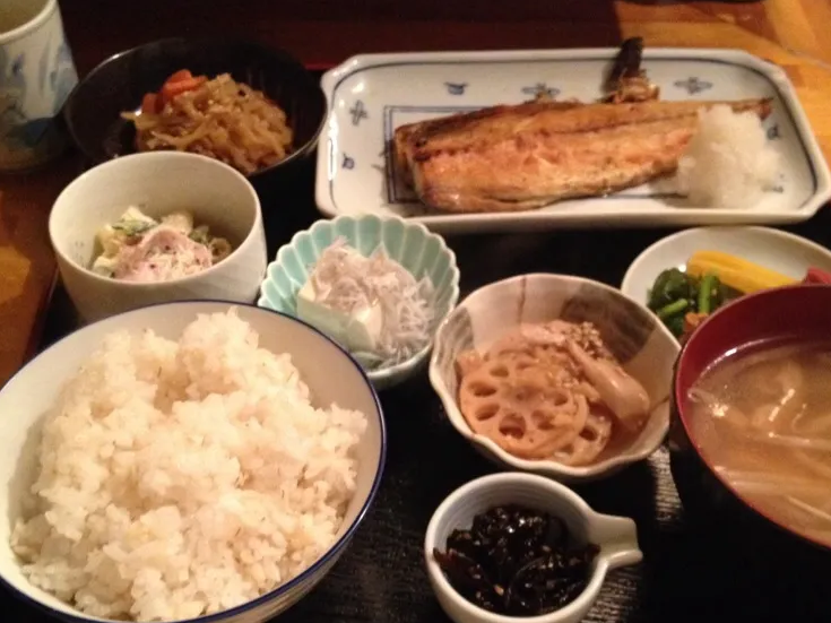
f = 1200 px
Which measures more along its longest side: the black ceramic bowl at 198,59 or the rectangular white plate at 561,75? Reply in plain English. the rectangular white plate
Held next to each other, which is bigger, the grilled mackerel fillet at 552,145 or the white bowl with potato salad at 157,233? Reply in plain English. The grilled mackerel fillet, at its longest.
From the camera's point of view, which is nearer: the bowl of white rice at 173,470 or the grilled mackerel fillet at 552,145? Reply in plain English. I'd say the bowl of white rice.
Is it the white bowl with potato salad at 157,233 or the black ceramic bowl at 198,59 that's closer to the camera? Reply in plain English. The white bowl with potato salad is closest.
